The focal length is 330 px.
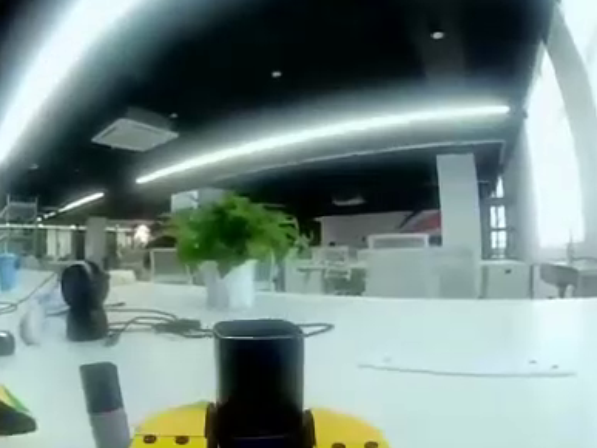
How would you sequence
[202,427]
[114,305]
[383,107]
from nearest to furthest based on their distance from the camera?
[202,427]
[114,305]
[383,107]

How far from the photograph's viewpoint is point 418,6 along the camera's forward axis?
81.51 inches

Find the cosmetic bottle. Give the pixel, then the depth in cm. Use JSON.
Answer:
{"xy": [259, 442], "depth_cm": 8.8}

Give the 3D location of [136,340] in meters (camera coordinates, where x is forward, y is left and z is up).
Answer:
(0.497, 0.284, -0.202)

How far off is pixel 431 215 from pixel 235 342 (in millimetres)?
5377

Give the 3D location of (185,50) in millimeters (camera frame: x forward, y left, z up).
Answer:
(2518, 972, 1588)

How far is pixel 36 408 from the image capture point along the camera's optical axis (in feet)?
0.657

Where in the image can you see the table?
[568,442]

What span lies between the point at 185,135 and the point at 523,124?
14.861 ft

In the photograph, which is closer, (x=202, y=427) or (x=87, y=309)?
(x=202, y=427)

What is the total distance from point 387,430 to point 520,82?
409.1 cm

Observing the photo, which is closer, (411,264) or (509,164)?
(411,264)

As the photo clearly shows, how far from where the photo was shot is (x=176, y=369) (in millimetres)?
373

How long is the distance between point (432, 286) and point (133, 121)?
11.442 feet

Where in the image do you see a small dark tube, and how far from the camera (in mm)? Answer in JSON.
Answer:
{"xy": [104, 414], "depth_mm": 143}

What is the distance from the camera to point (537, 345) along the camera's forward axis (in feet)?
1.290

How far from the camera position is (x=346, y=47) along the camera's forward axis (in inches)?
104.94

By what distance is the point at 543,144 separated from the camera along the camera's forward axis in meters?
2.726

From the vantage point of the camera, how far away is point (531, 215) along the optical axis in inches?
133.76

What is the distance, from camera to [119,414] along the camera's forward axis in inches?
5.88
